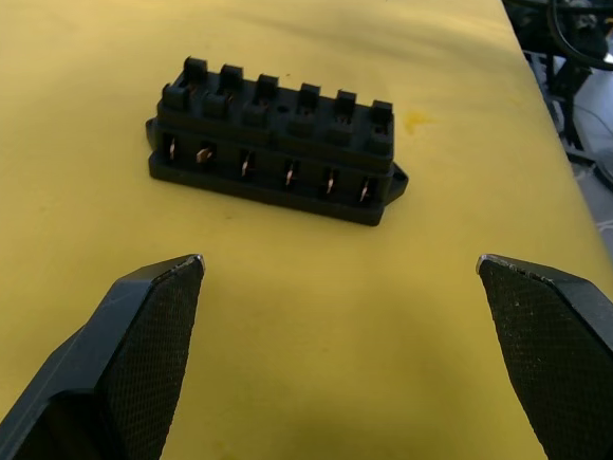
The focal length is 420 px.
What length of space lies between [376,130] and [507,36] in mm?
284

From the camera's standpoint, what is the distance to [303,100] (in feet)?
0.570

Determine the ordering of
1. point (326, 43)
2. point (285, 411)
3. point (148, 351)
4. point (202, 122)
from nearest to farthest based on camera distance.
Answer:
point (148, 351), point (285, 411), point (202, 122), point (326, 43)

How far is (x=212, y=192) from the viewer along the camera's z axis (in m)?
0.177

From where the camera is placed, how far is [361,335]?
5.31 inches

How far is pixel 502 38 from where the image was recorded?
366 millimetres

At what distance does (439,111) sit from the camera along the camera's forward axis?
0.826 ft

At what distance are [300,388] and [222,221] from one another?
0.076m

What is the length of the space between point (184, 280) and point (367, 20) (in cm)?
31.5

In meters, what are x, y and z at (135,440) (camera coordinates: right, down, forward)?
(-0.027, 0.033, 0.064)

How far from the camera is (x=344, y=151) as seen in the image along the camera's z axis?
0.536 ft

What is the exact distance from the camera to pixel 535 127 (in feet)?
0.864

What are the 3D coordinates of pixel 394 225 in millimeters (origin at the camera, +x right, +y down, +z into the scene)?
(38, -2, 180)

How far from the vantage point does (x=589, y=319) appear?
0.066 meters

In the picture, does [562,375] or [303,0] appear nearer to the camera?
[562,375]

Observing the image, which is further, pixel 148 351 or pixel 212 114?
pixel 212 114

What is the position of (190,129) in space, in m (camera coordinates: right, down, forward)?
(-0.046, -0.040, 0.165)

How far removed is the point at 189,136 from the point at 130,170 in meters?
0.037

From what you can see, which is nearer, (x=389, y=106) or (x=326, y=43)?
(x=389, y=106)

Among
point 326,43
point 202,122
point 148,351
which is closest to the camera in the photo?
point 148,351

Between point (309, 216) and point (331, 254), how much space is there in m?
0.022

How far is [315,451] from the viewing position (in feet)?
0.356

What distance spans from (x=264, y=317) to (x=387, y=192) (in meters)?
0.075
